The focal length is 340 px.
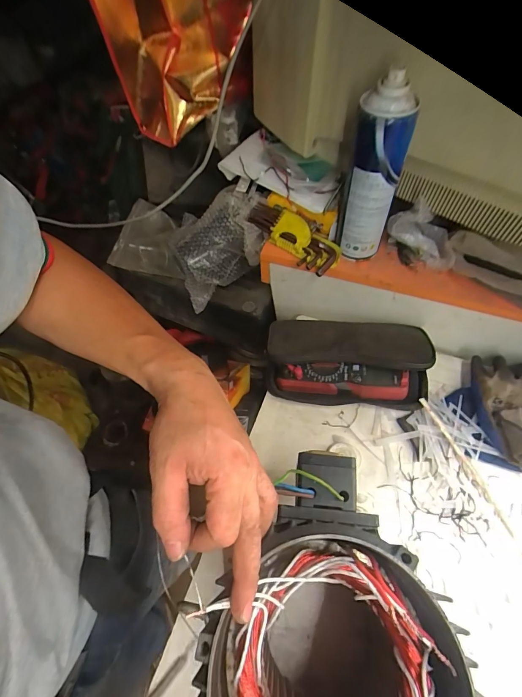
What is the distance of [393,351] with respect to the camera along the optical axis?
46.8cm

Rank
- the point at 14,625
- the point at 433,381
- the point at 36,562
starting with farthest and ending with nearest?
the point at 433,381 > the point at 36,562 > the point at 14,625

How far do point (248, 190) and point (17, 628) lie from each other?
0.580 meters

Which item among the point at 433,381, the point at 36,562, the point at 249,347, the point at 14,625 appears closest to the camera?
the point at 14,625

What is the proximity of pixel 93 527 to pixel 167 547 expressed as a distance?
159mm

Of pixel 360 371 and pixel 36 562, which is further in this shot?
pixel 360 371

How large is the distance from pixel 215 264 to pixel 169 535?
0.462 meters

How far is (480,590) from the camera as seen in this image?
38.9cm

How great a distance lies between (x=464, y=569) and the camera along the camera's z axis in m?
0.400

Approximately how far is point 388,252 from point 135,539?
530 mm

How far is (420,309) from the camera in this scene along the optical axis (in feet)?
1.659

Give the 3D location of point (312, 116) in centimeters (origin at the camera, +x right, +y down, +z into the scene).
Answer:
(11.1, -50.0, 72.5)

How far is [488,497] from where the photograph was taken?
433 mm

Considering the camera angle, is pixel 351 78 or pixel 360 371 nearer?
pixel 360 371

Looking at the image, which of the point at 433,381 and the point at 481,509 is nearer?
the point at 481,509

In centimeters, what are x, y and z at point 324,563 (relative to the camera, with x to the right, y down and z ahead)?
(4.9, 16.3, 25.5)

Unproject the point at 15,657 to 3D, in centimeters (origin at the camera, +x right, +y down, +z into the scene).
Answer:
(-16.7, 21.0, 22.9)

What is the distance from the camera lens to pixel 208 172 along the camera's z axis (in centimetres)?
59.0

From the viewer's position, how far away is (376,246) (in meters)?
0.487

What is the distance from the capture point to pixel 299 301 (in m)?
0.592

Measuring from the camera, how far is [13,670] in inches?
8.95

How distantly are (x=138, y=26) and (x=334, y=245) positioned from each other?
49.3cm

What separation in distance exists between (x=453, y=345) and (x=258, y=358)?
1.452ft
